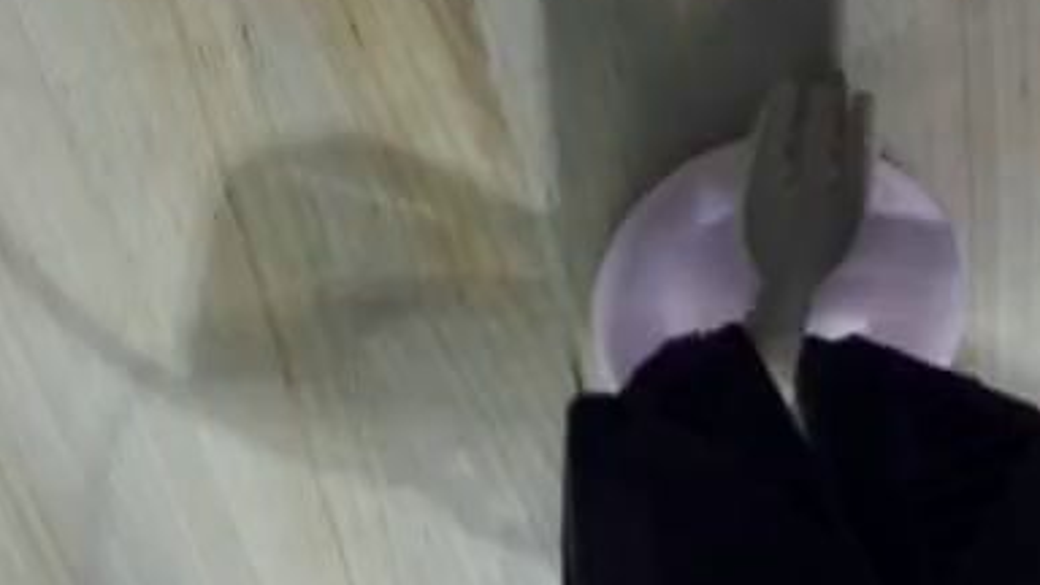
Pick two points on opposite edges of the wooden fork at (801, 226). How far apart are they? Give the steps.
Physical size ≈ 2.2 cm
Edges: (744, 216), (853, 236)
Apparent size = √((853 − 744)² + (236 − 216)²) = 111 px
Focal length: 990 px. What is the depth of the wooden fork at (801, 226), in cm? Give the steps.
Depth = focal length × physical size / apparent size = 990 × 2.2 / 111 = 19.6 cm
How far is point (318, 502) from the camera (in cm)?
24.3
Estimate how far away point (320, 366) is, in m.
0.229
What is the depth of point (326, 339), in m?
0.227
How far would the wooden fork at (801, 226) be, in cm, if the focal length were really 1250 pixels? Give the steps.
Depth = focal length × physical size / apparent size = 1250 × 2.2 / 111 = 24.8 cm
